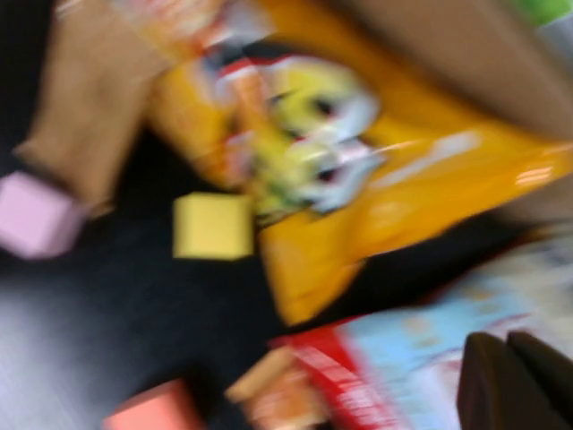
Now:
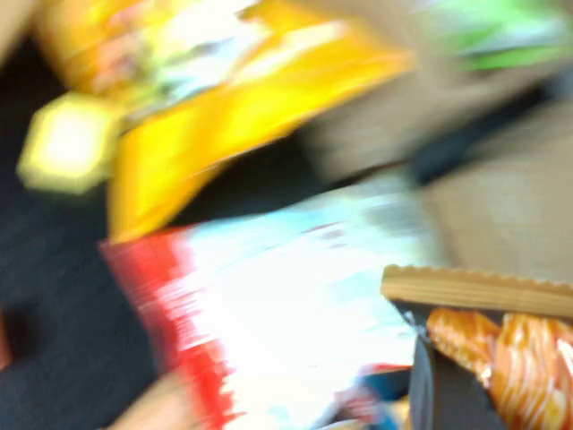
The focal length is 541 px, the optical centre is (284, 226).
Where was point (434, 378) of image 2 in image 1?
on the gripper
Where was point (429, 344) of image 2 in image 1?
on the gripper
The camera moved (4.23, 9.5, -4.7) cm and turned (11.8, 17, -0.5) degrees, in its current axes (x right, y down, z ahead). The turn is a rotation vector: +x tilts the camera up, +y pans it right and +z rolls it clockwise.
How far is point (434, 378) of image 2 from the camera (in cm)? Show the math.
Same point in image 1: it moves with the camera, so can't triangulate
Depth by eye: about 9.4 cm
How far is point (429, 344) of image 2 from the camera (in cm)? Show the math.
Same point in image 1: it moves with the camera, so can't triangulate
Depth by eye: about 10.6 cm
